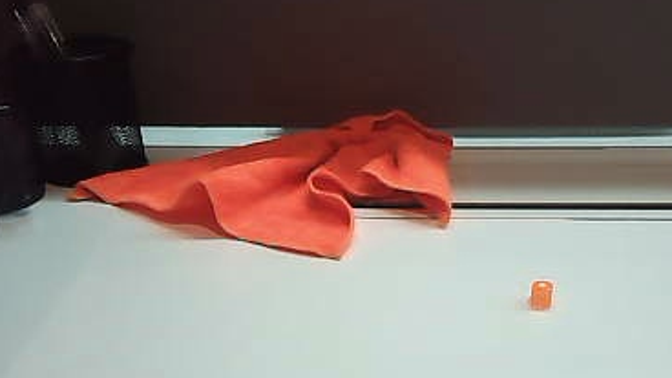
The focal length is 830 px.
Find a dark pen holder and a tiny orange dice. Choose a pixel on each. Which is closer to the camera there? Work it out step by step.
Dark pen holder: pixel (75, 94), depth ≈ 62.4 cm
Tiny orange dice: pixel (541, 289), depth ≈ 46.7 cm
Comparison: 46.7 < 62.4
Answer: tiny orange dice
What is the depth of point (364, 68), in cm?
67.9
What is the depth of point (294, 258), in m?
0.530
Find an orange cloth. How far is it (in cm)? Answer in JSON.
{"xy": [282, 190], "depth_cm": 59.4}
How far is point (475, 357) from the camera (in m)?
0.427
